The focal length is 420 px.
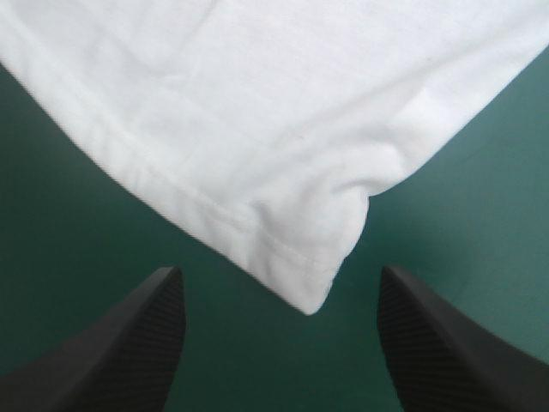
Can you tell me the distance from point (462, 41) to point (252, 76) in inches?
3.36

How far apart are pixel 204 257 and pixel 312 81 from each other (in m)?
0.092

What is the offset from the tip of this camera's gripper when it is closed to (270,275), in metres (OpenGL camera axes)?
(-0.003, -0.007, -0.064)

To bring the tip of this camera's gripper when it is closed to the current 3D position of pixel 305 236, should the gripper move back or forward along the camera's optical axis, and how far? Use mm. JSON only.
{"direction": "forward", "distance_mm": 60}

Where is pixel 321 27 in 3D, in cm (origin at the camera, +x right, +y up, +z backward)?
(2.0, 6.6, -17.9)

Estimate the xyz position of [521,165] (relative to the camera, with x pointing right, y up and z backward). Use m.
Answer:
(0.098, 0.008, -0.169)

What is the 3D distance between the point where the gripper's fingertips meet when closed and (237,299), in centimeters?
7.3

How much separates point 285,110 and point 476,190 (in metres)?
0.085

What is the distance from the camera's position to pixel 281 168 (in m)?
0.181

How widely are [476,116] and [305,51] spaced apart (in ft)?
0.243

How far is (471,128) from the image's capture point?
0.172m

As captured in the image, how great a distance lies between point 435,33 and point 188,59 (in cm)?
10.5

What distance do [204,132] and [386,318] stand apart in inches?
4.50

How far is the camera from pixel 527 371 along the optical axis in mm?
70

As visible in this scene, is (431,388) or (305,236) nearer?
(431,388)

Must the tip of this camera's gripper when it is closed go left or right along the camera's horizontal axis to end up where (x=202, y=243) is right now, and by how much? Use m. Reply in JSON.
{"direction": "left", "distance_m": 0.034}

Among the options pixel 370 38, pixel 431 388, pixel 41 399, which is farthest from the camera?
pixel 370 38

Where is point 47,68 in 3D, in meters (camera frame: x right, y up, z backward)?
(-0.108, 0.056, -0.204)

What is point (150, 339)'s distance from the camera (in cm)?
9.5

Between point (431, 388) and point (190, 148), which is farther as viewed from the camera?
point (190, 148)

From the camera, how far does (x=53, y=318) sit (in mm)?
210

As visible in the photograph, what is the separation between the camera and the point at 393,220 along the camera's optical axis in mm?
179

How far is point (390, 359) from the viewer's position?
11.1 cm

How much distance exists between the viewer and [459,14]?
16.6 cm

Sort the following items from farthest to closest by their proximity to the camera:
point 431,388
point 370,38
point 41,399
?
point 370,38 → point 431,388 → point 41,399

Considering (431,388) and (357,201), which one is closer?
(431,388)

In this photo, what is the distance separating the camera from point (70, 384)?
0.066 m
